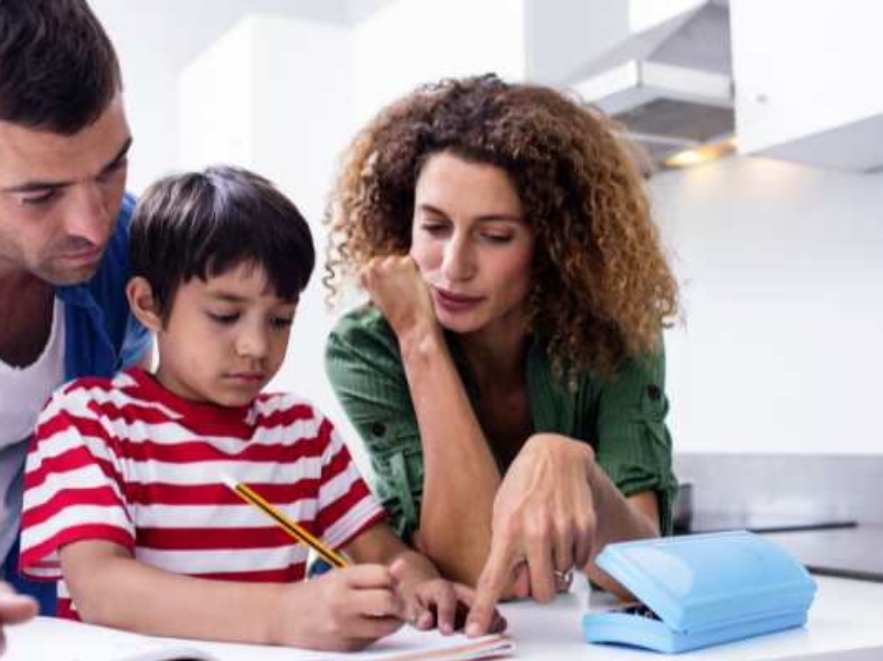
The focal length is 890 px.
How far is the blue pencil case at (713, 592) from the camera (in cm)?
71.4
